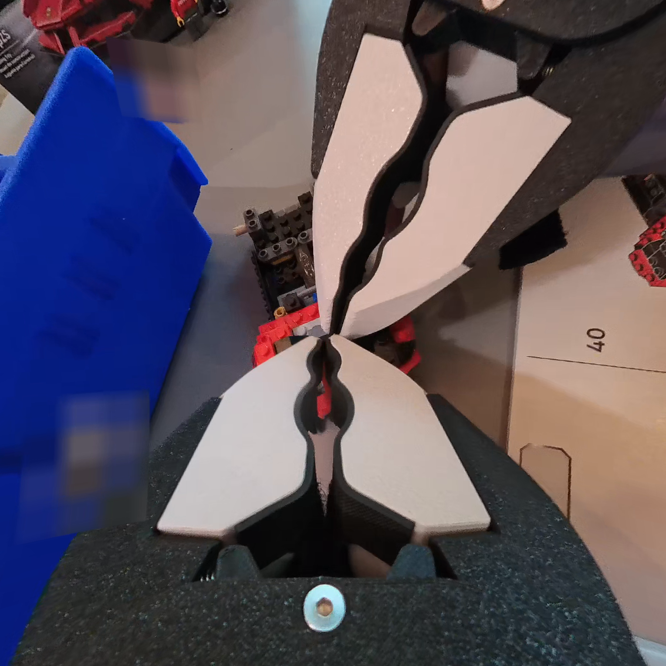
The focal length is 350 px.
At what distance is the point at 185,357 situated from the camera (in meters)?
0.196

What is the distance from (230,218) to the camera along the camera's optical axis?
0.753 ft

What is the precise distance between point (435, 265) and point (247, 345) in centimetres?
11.3

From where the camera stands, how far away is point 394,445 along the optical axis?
7.9 cm

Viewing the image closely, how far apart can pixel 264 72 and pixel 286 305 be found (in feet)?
0.696

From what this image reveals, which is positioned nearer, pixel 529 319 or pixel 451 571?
pixel 451 571

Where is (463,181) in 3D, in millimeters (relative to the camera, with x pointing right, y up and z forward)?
(37, 42, 105)

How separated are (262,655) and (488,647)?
29mm

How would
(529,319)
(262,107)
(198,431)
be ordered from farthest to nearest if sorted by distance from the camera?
(262,107) → (529,319) → (198,431)

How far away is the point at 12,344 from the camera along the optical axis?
4.30 inches

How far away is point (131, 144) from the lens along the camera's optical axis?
0.483 ft

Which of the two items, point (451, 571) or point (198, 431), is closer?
point (451, 571)

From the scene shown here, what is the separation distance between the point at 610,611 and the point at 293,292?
0.149m

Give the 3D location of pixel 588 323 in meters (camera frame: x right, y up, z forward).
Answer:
(0.106, 0.003, 0.150)

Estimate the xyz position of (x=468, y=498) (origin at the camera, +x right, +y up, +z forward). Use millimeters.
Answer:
(26, -33, 67)

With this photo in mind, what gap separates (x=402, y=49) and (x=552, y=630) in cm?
13.5

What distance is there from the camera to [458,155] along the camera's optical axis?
0.344 ft

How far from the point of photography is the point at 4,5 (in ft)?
0.894

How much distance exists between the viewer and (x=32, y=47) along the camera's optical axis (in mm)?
292

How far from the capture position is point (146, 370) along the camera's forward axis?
17.0 cm

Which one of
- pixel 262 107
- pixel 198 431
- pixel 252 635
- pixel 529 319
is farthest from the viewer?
pixel 262 107

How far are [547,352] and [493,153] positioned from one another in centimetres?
8.8
